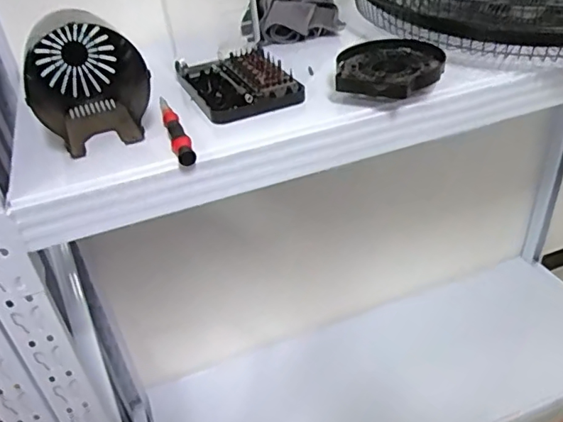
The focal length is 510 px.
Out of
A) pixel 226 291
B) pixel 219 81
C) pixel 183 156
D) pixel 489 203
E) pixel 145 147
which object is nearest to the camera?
pixel 183 156

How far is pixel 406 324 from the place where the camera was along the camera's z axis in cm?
130.1

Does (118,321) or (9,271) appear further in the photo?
(118,321)

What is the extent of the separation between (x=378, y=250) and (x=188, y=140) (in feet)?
3.239

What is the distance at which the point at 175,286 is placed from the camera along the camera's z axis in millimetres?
1175

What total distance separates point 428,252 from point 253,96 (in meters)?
1.014

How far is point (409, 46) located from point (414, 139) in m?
0.113

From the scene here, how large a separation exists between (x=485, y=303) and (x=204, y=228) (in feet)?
2.490

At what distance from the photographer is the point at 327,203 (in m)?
1.281

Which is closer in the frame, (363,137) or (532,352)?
(363,137)

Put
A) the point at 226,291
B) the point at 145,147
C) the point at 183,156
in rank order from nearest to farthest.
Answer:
the point at 183,156, the point at 145,147, the point at 226,291

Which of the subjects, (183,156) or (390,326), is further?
(390,326)

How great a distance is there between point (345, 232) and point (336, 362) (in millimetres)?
330

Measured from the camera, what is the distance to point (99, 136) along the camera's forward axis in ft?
1.770

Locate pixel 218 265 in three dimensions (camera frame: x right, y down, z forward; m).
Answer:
(-0.149, 0.130, 1.213)

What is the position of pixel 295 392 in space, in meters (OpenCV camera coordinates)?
(0.033, 0.412, 1.155)

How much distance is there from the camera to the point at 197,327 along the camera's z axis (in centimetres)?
123.3

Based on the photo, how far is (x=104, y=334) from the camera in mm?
1126

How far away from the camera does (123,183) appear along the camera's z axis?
18.79 inches

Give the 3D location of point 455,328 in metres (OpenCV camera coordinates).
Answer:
(0.443, 0.299, 1.308)

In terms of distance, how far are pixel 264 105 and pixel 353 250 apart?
0.881 meters

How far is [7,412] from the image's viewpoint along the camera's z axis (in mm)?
586

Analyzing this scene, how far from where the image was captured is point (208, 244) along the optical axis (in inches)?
46.43
